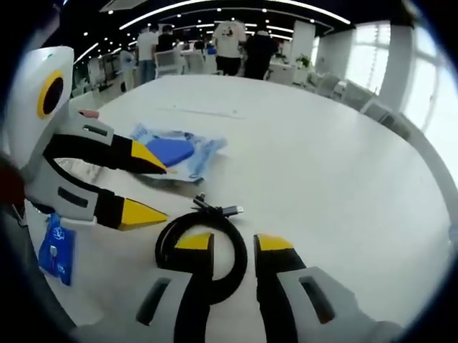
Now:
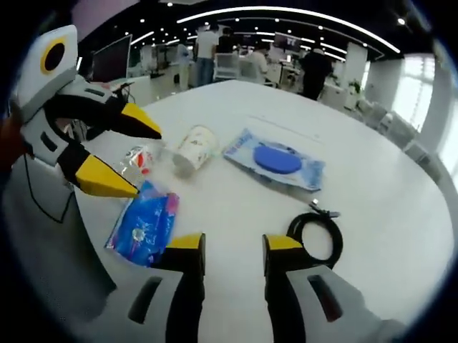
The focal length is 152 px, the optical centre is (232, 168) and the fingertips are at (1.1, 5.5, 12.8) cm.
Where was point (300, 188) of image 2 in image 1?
[181, 181]
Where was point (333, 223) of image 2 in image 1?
[229, 223]
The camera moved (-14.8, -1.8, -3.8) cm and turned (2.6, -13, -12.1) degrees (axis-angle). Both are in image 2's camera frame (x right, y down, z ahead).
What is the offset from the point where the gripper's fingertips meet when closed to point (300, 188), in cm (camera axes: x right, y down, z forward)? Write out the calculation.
Match in image 1: (181, 181)
Lens distortion: too large to triangulate
Depth ≈ 24.4 cm
Right of the camera ≈ 12.0 cm
Down from the camera ≈ 3.4 cm
Offset = (right, down, depth) - fingertips = (12.0, 3.4, 24.4) - (1.1, 5.5, 12.8) = (10.9, -2.1, 11.6) cm
Would the fingertips close on that exact spot? no
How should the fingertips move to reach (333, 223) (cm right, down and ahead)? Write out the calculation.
Match in image 1: (229, 223)
Lens distortion: too large to triangulate
Depth ≈ 19.8 cm
Right of the camera ≈ 16.7 cm
Down from the camera ≈ 9.0 cm
Offset = (right, down, depth) - fingertips = (16.7, 9.0, 19.8) - (1.1, 5.5, 12.8) = (15.6, 3.5, 7.0) cm
Would the fingertips close on that exact spot? no
